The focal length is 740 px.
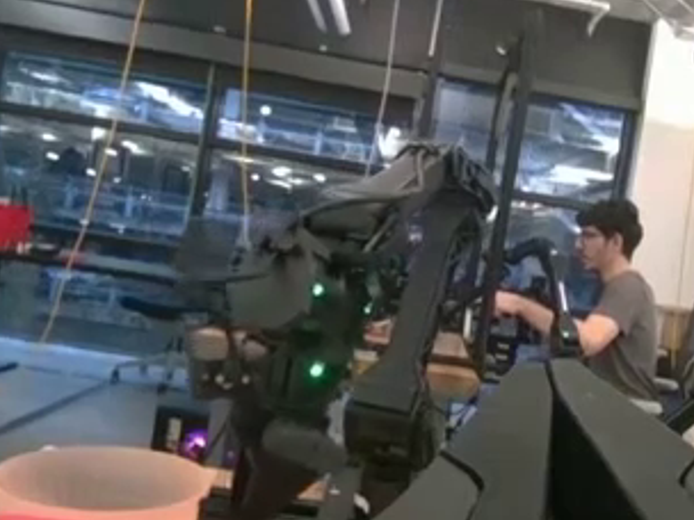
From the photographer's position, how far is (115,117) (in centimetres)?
484.1

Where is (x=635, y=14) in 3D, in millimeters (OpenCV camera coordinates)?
(1801, -1545, 4398)

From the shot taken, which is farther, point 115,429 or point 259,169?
point 259,169

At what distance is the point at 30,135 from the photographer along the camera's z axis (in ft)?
16.14

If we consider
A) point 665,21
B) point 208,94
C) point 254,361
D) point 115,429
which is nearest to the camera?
point 254,361

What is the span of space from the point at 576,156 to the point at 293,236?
14.145 ft

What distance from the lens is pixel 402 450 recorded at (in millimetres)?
725

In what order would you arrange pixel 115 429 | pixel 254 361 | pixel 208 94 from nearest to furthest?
pixel 254 361 < pixel 115 429 < pixel 208 94

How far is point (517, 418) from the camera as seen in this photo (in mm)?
83

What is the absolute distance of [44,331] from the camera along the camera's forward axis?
4.79m

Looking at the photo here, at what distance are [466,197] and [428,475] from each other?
73.8cm

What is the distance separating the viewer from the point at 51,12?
4.92 meters

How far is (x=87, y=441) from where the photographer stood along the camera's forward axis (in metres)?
3.59

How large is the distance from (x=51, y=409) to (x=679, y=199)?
3623 millimetres

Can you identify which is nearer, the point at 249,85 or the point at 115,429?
the point at 115,429

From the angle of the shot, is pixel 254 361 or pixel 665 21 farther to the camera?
pixel 665 21

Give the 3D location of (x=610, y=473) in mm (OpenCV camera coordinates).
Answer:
(26, 21, 69)

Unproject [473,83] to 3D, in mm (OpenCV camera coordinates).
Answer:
(803, -1113, 4600)

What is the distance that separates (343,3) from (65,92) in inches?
70.32

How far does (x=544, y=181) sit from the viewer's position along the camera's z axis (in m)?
4.57

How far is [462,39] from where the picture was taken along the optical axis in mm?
4606

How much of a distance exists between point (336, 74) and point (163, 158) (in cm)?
117.0

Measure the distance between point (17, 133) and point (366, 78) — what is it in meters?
2.15
